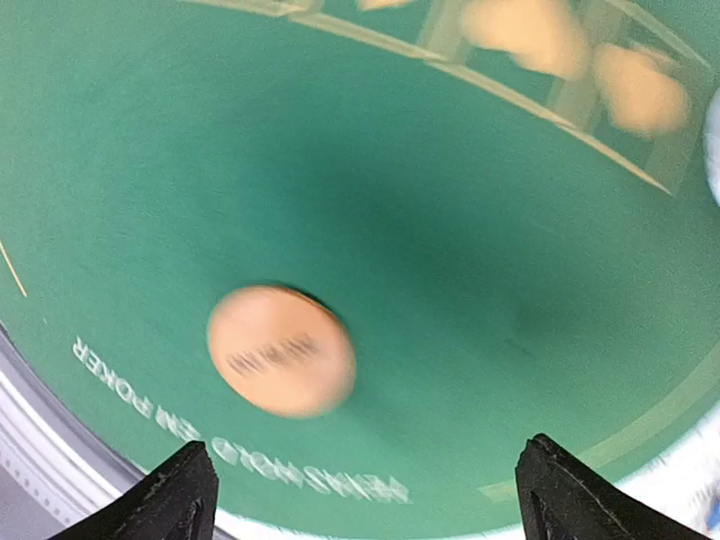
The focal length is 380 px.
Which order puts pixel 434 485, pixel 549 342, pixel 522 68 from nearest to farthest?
pixel 522 68, pixel 549 342, pixel 434 485

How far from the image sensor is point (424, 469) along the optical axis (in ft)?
0.469

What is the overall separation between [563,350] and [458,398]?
4.3 centimetres

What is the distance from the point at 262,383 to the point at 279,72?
0.348ft

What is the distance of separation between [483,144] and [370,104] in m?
0.036

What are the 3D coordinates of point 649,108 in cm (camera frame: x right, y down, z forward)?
(9.9, -5.5, 9.8)

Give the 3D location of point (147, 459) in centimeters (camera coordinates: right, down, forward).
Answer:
(-10.7, 9.6, 15.5)

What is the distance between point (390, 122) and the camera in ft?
0.355

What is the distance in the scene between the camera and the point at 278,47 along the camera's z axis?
0.103m

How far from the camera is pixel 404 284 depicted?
0.122 m

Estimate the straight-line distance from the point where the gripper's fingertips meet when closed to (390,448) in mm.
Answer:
52

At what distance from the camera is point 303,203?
11.7 cm

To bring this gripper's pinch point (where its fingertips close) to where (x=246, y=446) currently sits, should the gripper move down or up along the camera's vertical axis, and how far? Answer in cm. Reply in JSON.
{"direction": "down", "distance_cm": 2.3}

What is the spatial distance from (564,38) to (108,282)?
18.6 cm

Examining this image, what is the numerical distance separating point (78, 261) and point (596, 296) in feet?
0.657

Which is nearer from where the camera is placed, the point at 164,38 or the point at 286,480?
the point at 164,38

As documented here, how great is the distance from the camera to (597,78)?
98 mm

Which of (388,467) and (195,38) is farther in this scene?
(388,467)

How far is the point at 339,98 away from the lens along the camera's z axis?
10.7 centimetres

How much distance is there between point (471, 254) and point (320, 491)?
0.121 metres

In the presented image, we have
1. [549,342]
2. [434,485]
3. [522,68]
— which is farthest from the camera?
[434,485]

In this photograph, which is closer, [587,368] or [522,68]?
[522,68]

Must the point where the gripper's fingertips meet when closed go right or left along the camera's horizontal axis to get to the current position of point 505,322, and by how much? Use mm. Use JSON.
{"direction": "right", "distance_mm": 47}

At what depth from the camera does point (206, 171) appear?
116mm

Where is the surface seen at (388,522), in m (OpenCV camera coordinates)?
(0.013, 0.121, 0.154)

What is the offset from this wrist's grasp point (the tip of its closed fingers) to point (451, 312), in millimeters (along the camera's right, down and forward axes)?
(28, -38, 30)

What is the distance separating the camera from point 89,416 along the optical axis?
0.495 feet
